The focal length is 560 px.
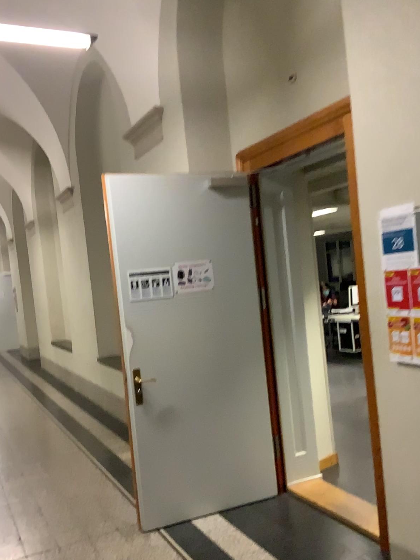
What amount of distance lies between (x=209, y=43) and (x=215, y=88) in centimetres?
33

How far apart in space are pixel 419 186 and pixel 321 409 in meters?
2.47

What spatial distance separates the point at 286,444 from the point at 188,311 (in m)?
1.28

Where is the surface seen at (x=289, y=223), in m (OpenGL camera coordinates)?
(0.62, 0.44, -4.40)

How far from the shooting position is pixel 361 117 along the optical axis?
8.42ft

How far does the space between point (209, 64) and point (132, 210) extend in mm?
1487

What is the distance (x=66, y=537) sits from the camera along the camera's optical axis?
11.8ft

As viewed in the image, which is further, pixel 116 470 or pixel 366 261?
pixel 116 470

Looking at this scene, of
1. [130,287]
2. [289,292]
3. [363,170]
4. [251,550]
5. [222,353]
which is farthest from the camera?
[289,292]

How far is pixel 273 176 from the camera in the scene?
421 cm

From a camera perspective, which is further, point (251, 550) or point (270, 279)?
point (270, 279)

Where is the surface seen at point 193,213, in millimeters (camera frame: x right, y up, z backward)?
(-111, 453, -3853)

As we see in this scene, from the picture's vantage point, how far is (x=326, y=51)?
10.8 ft

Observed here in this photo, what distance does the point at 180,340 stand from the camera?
3799mm

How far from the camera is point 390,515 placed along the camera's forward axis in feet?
8.70

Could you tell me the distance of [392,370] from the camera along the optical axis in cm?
255

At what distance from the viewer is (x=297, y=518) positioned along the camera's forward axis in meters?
3.51

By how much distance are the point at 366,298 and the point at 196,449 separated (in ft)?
5.90

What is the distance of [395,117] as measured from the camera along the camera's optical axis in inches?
94.0

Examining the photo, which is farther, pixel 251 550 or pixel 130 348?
pixel 130 348

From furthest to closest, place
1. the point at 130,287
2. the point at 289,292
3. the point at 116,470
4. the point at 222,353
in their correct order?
the point at 116,470
the point at 289,292
the point at 222,353
the point at 130,287

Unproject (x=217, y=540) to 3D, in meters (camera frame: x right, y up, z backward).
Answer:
(0.05, -1.56, -3.34)

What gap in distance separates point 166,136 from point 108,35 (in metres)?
1.08
